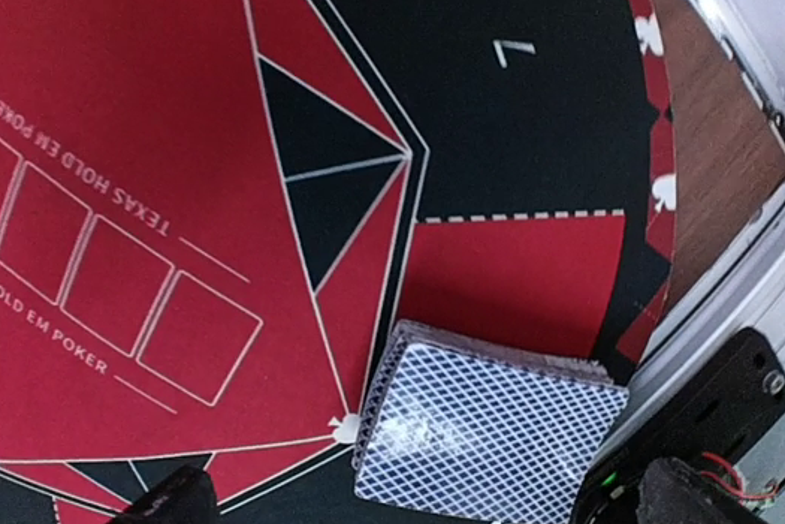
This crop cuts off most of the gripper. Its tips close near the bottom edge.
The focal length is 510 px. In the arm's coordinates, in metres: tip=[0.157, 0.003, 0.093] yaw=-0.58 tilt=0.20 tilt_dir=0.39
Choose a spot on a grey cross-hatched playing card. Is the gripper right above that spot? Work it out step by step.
Grey cross-hatched playing card: at (479, 430)
Where the gripper would land: (403, 359)
Gap right in the picture ≈ 0.023 m
Gap up in the picture ≈ -0.027 m
Picture right, in the arm's axes = (cos(yaw), sin(yaw)) = (cos(-0.58), sin(-0.58)) = (0.836, -0.548)
Picture up, in the arm's axes = (-sin(yaw), cos(yaw)) = (0.548, 0.836)
Move = gap right × picture right + gap up × picture up = 0.023 × (0.836, -0.548) + (-0.027) × (0.548, 0.836) = (0.004, -0.035) m
New position = tip + move = (0.157, 0.003) + (0.004, -0.035) = (0.161, -0.032) m
Length of the move = √(0.004² + (-0.035)²) = 0.035 m
Lined up (within 0.02 m)? 0.035 ≥ 0.02, so no
